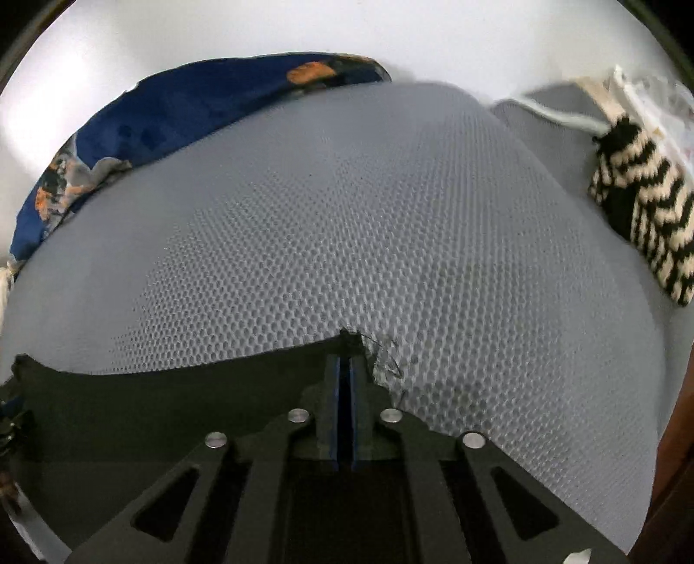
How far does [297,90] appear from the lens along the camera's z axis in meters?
0.244

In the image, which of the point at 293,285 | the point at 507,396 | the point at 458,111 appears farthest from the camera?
the point at 458,111

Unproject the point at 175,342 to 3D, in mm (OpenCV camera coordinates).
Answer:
(-108, 31, 141)

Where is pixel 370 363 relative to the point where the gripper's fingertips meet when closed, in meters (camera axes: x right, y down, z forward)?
(0.009, -0.003, -0.006)

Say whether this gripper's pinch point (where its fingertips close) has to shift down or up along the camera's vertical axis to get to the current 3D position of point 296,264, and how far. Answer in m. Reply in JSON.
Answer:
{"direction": "up", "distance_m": 0.053}

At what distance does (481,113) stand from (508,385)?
266 millimetres

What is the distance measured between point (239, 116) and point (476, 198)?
272mm

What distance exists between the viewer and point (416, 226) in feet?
0.504

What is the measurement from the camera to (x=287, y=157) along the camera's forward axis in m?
0.200

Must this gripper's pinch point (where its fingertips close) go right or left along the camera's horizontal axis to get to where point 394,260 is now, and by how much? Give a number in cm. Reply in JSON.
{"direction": "right", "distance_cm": 2.4}

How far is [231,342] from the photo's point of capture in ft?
0.450

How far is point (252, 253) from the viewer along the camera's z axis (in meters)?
0.161

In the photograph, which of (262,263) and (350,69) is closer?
(262,263)

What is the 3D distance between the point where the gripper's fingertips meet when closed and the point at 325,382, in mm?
32

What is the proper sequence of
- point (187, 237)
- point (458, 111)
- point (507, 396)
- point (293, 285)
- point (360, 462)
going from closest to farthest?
1. point (360, 462)
2. point (507, 396)
3. point (293, 285)
4. point (187, 237)
5. point (458, 111)

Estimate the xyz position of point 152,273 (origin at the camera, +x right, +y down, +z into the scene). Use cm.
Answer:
(-15.4, -1.6, 17.0)

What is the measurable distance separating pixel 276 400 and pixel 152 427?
0.093 meters

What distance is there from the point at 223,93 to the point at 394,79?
0.213m

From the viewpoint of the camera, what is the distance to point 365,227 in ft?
0.518

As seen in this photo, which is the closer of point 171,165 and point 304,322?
point 304,322

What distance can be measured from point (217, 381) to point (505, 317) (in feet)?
0.521

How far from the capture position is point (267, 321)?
14.0 cm

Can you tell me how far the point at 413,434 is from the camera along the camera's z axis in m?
0.071

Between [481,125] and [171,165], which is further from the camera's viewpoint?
[171,165]

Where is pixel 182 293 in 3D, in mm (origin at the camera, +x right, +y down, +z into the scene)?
(-112, 0, 156)

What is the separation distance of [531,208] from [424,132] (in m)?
0.113

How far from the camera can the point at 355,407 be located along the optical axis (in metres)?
0.086
